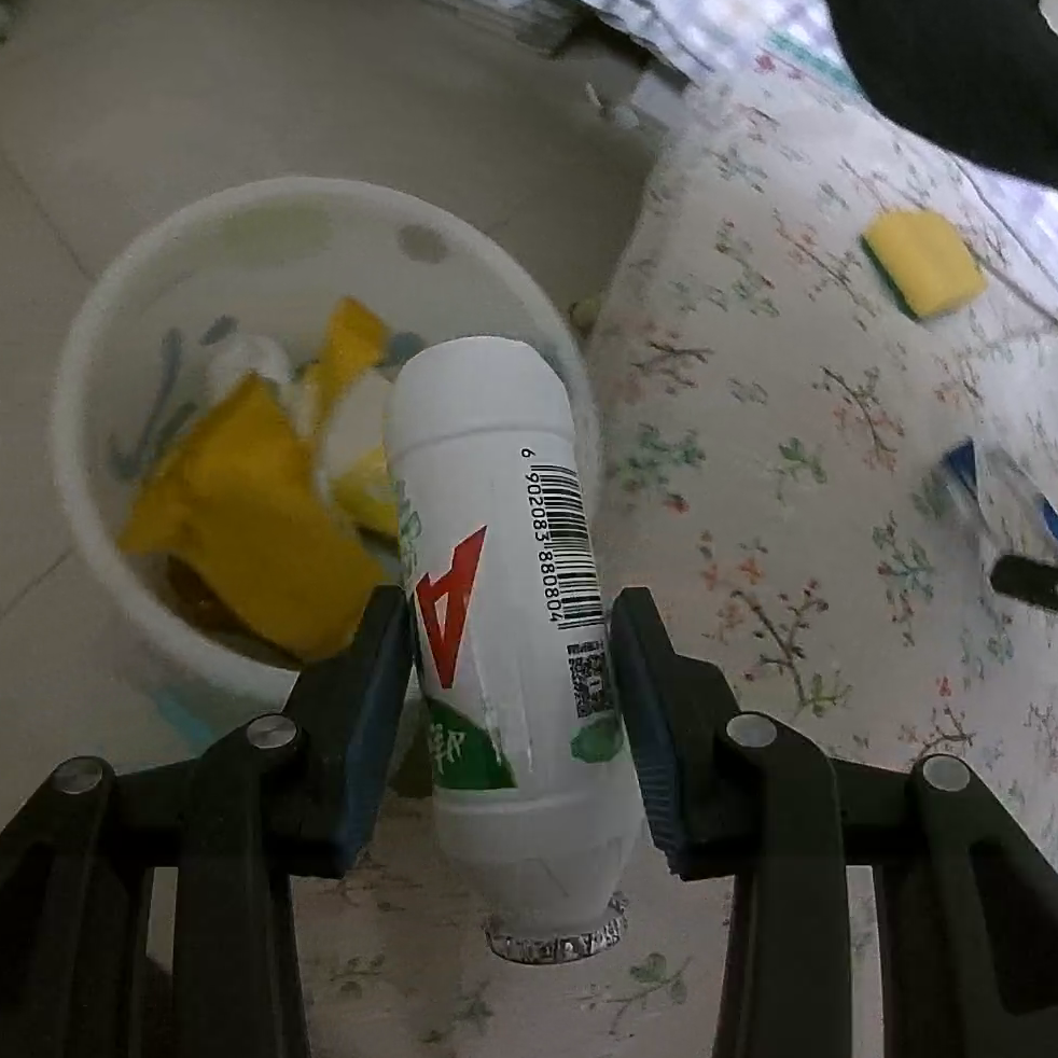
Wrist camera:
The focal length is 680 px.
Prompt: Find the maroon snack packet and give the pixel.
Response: I can't see the maroon snack packet here.

Prompt: Estimate depth: the white bin located at (321,218). (Unit: cm)
Response: 24.1 cm.

Prompt: Can the camera see the floral bedspread right now? Write 1 for yes and 0 for no.
Response: 1

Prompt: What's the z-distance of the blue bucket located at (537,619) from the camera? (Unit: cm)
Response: The camera can't see the blue bucket from here.

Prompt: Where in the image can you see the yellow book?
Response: I can't see the yellow book here.

